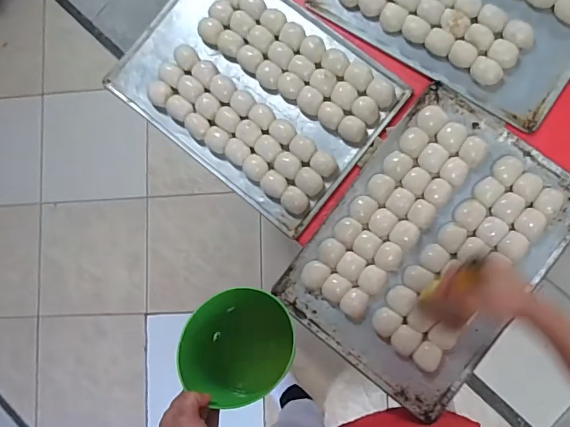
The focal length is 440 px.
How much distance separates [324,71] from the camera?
0.763m

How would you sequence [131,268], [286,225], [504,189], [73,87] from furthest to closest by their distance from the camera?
[73,87] > [131,268] > [286,225] > [504,189]

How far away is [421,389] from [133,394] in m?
1.167

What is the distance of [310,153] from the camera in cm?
74.7

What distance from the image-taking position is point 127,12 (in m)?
1.692

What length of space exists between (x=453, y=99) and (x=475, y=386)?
3.285 ft

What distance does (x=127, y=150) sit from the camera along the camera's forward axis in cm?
159.5

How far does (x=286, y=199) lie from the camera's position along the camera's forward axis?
74.3cm

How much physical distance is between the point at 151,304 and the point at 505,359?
46.76 inches

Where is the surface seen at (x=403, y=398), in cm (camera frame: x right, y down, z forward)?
(18.8, 29.4, 66.0)

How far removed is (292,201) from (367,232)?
13.8cm

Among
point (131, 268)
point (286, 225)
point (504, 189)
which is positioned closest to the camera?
point (504, 189)

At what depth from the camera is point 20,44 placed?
5.695 ft

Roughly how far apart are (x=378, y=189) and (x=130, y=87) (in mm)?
488

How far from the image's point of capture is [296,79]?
769mm

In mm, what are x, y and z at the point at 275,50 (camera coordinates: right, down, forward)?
(-13, -279, 785)

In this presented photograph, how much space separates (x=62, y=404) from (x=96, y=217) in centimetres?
65.8

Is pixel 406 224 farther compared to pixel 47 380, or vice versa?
pixel 47 380

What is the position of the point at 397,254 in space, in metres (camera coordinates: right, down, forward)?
(0.183, 0.066, 0.691)

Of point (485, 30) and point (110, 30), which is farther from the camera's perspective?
point (110, 30)

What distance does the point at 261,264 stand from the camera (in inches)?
57.93

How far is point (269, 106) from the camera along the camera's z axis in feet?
2.578

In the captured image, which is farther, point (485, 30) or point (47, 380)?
point (47, 380)
